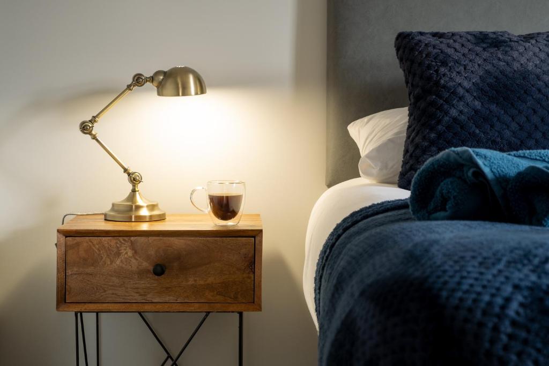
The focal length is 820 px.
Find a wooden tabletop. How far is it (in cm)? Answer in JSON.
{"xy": [159, 227], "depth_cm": 168.9}
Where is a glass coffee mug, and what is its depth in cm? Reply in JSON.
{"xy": [223, 201], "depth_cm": 168.5}
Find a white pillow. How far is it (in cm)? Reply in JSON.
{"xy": [381, 143], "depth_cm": 165.9}
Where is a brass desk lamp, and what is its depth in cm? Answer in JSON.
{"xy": [163, 88], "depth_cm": 172.3}
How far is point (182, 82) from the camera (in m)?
1.713
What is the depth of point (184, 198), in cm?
195.2
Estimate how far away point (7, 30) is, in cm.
188.7
